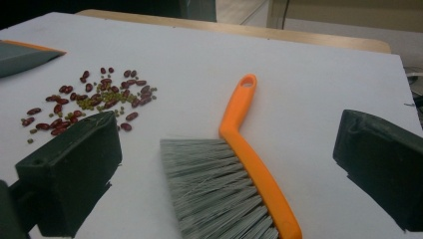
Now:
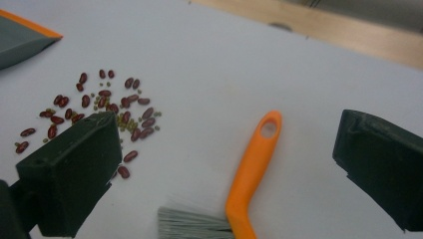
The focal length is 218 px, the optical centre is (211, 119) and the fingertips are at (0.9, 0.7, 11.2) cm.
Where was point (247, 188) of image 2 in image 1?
[236, 115]
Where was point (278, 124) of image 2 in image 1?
[254, 80]
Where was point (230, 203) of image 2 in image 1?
[223, 125]
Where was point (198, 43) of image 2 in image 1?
[184, 48]
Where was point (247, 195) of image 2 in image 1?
[237, 120]
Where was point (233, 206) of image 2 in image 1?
[226, 126]
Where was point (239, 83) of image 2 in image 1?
[220, 65]
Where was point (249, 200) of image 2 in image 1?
[240, 124]
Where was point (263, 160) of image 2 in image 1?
[246, 98]
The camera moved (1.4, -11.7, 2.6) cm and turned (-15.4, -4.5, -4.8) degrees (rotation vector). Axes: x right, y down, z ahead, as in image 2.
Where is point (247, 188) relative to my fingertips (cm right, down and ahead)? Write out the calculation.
Same point in image 1: (236, 115)
Lens distortion: small
Without the rotation = (236, 115) rotated by (15.4, 4.5, 4.8) degrees = (258, 57)
Disparity in y = 57 - 188 = -131 px
Pixels from centre = 57 - 119 = -62 px
Depth = (focal length * move down - pixels from centre * move ahead) / disparity = (218 * (-11.7) - (-62) * 2.6) / (-131) = (-2550.6 - (-161.2)) / (-131) = -2389.4 / (-131) = 18.2 cm
Right of the camera = (x - centre x) * depth / focal length = (247 - 211) * 18.2 / 218 = 3.0 cm
Down from the camera = (y - centre y) * depth / focal length = (188 - 119) * 18.2 / 218 = 5.8 cm
Offset = (right, down, depth) - fingertips = (3.0, 5.8, 18.2) - (0.9, 0.7, 11.2) = (2.1, 5.1, 7.0) cm
Between the fingers? no
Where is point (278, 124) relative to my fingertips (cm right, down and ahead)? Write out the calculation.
Same point in image 1: (254, 80)
Lens distortion: small
Without the rotation = (254, 80) rotated by (15.4, 4.5, 4.8) degrees = (283, 18)
Disparity in y = 18 - 124 = -106 px
Pixels from centre = 18 - 119 = -101 px
Depth = (focal length * move down - pixels from centre * move ahead) / disparity = (218 * (-11.7) - (-101) * 2.6) / (-106) = (-2550.6 - (-262.6)) / (-106) = -2288 / (-106) = 21.6 cm
Right of the camera = (x - centre x) * depth / focal length = (278 - 211) * 21.6 / 218 = 6.6 cm
Down from the camera = (y - centre y) * depth / focal length = (124 - 119) * 21.6 / 218 = 0.5 cm
Offset = (right, down, depth) - fingertips = (6.6, 0.5, 21.6) - (0.9, 0.7, 11.2) = (5.7, -0.2, 10.4) cm
Between the fingers? no
